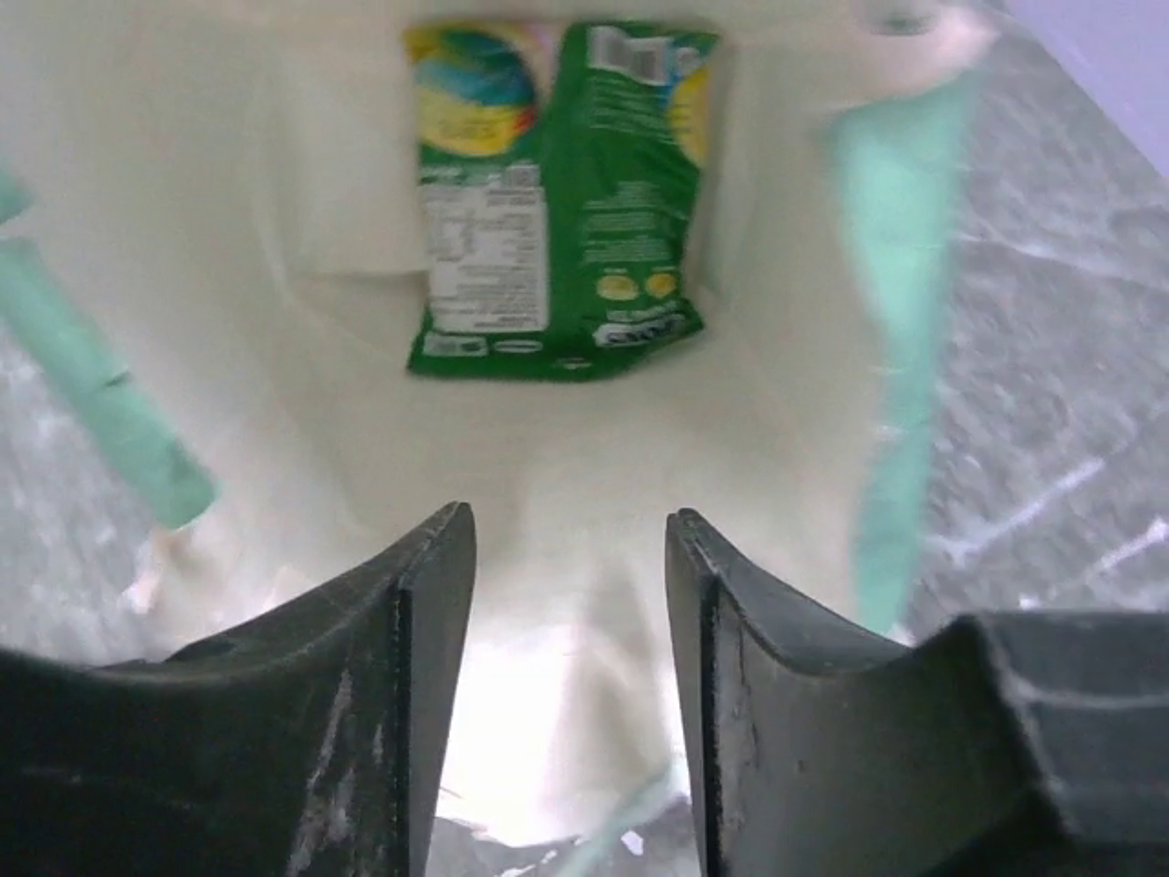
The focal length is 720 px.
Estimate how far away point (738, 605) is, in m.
0.09
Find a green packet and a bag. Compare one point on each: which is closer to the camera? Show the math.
Green packet: at (561, 132), depth ~ 30.3 cm
Bag: at (258, 320), depth ~ 33.6 cm
Compare the depths: 30.3 < 33.6
Answer: green packet
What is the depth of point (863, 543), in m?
0.32
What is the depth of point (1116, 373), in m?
0.37
